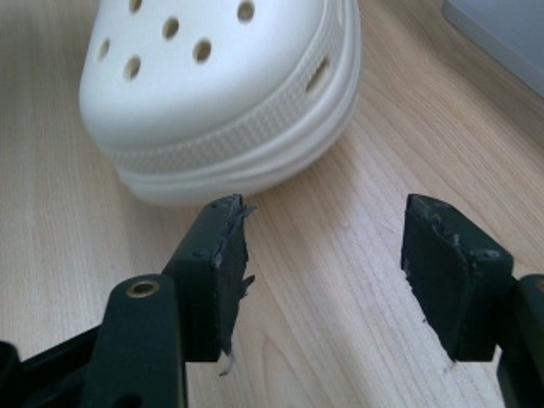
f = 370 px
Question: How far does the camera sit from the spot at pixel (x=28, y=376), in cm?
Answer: 6.2cm.

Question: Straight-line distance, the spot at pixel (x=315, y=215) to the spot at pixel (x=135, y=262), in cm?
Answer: 10.1cm.

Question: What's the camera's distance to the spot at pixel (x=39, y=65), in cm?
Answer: 30.4cm.

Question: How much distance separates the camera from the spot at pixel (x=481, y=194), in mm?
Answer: 192mm.

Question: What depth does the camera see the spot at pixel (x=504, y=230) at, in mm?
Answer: 181mm.

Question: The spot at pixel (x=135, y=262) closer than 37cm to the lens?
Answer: Yes.

